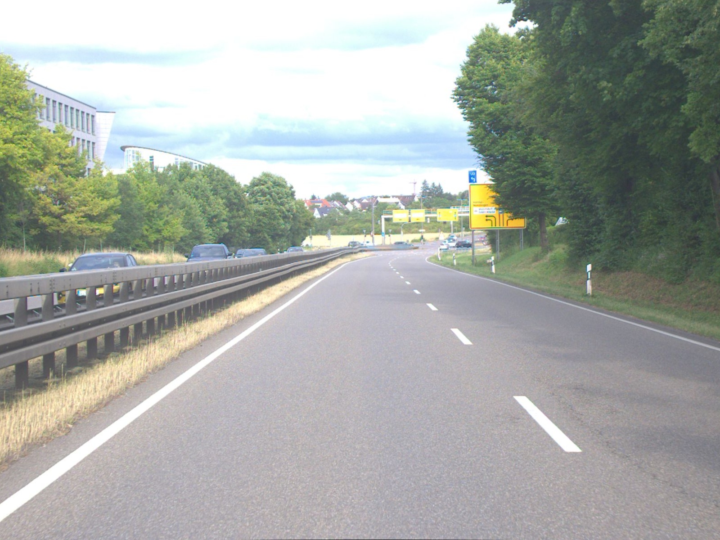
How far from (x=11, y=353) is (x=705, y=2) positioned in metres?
22.1

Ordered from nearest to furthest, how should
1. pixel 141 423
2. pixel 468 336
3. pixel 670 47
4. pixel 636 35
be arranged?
pixel 141 423 → pixel 468 336 → pixel 670 47 → pixel 636 35

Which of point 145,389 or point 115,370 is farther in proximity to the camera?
point 115,370

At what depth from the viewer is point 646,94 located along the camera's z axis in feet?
142

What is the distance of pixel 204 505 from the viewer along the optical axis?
899 cm

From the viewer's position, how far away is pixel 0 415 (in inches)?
515

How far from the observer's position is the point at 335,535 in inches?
314

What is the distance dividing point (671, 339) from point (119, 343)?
903cm

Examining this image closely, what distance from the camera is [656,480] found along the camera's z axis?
9952 mm

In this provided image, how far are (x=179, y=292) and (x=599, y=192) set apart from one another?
4429 centimetres

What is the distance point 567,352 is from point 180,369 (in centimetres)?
587

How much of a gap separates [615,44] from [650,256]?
1378 cm

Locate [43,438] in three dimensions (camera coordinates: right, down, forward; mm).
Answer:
(-2378, 1256, 11615)

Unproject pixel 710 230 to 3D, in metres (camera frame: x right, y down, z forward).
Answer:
(10.94, -1.21, 48.02)

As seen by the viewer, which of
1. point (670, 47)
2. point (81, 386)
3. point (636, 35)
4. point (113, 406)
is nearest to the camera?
point (113, 406)

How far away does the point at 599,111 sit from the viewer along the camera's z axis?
160 feet

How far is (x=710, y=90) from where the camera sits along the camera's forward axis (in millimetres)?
35090

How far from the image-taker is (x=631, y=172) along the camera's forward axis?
189 ft

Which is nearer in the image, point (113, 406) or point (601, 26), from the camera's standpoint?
point (113, 406)

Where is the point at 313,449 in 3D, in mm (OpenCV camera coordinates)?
(-342, 1320, 11419)

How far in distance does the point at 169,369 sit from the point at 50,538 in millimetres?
10275

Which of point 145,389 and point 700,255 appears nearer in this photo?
point 145,389

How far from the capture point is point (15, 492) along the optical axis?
9384mm
